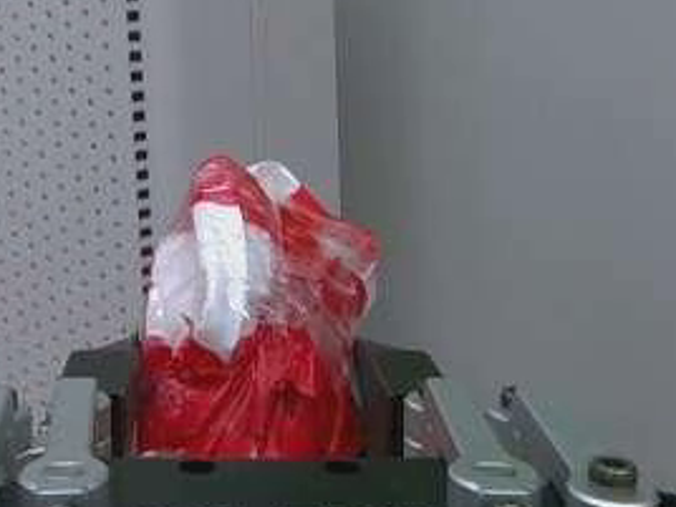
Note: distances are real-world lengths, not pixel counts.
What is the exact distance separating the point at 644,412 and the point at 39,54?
0.755m

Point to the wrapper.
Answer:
(253, 308)

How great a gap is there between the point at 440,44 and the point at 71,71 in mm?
535

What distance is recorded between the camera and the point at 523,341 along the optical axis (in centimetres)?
116.2

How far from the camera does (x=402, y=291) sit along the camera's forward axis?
121.1 centimetres

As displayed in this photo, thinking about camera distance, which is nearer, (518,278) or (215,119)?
(215,119)

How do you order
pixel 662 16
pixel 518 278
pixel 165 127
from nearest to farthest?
pixel 165 127 → pixel 662 16 → pixel 518 278

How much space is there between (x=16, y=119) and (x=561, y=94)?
59.7 centimetres

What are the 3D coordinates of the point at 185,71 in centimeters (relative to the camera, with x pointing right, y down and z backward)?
(-10.7, -12.7, -67.7)

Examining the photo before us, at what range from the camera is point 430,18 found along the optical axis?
1.111m

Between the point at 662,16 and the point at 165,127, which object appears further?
the point at 662,16

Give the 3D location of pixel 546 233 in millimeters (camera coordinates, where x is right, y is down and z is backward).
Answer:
(222, -25, -1118)

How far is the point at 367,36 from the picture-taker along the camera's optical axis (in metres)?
1.147

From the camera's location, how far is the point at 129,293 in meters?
0.707

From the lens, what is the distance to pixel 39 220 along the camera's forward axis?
28.76 inches

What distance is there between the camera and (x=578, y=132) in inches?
42.32

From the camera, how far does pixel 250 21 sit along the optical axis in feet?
2.473

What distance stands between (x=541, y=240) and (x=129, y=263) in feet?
1.838
